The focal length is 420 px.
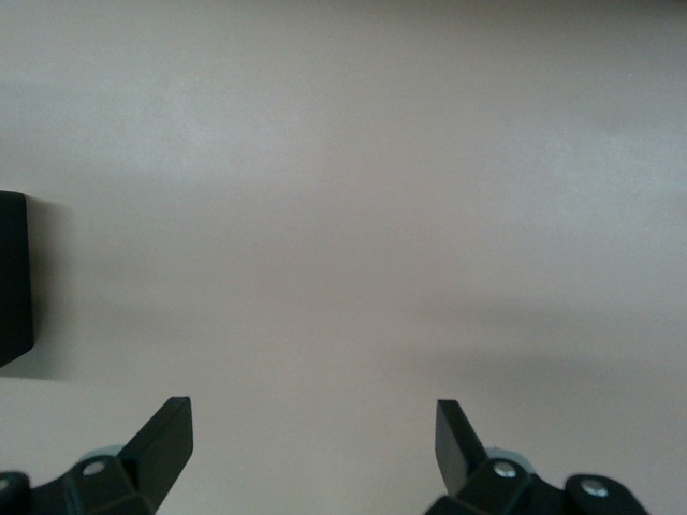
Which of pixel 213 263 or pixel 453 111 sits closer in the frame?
pixel 453 111

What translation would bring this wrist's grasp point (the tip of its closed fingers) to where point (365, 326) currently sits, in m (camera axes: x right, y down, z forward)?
(0.037, 0.031, 0.397)

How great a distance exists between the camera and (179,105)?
53.1 centimetres

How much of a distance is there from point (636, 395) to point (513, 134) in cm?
39.0

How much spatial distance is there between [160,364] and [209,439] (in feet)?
0.424

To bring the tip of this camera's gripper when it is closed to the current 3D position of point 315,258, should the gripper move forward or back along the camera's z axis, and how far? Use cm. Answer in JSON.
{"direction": "forward", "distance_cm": 38.7}

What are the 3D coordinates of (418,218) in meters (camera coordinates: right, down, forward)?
(0.093, -0.053, 0.539)

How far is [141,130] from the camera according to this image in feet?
1.762

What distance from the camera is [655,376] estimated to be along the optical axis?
0.555 m

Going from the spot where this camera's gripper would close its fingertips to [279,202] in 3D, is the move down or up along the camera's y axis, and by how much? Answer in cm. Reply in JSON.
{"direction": "up", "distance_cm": 13.4}

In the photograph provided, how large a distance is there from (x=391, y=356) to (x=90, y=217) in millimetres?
447

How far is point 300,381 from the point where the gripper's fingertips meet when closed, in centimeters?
42.9

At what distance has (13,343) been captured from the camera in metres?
0.540

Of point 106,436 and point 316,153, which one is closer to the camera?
point 316,153

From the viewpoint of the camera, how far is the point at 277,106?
527mm

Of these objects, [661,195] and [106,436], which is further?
[106,436]

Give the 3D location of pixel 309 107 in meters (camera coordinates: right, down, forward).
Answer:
(-0.046, -0.192, 0.525)

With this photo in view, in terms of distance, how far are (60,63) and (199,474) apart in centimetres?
59.0

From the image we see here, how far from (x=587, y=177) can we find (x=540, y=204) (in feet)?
0.220

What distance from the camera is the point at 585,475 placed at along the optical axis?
0.101 metres

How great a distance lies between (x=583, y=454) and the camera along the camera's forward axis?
573 mm

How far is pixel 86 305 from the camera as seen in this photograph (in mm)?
572

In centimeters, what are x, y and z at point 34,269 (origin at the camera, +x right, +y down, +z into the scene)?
(-42.9, 1.5, 56.7)

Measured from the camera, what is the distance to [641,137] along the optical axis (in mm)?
515

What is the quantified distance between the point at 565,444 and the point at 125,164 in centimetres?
70.9
